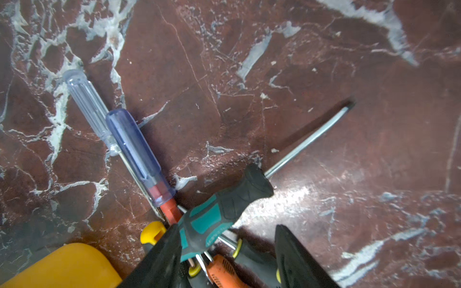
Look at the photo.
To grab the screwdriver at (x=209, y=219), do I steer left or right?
left

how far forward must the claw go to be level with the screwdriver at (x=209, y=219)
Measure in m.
roughly 0.018 metres

